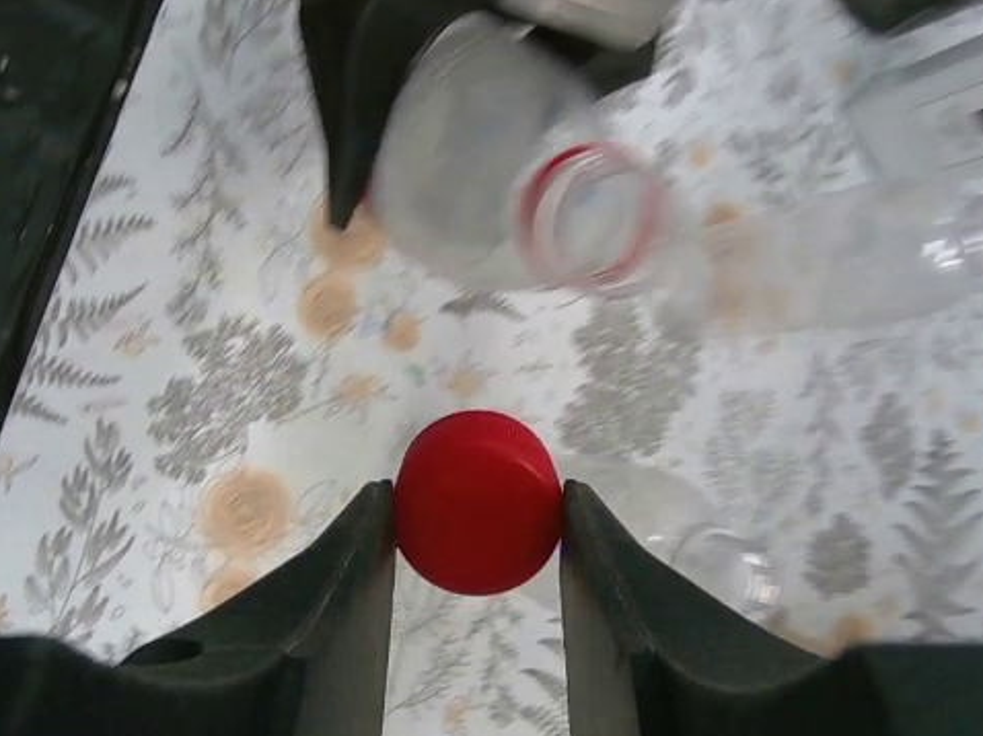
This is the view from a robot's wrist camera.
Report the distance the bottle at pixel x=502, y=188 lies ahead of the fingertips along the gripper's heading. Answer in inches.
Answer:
approx. 3 inches
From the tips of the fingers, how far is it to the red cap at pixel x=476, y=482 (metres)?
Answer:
approx. 0.01 metres
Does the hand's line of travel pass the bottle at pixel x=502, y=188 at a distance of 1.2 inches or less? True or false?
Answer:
true
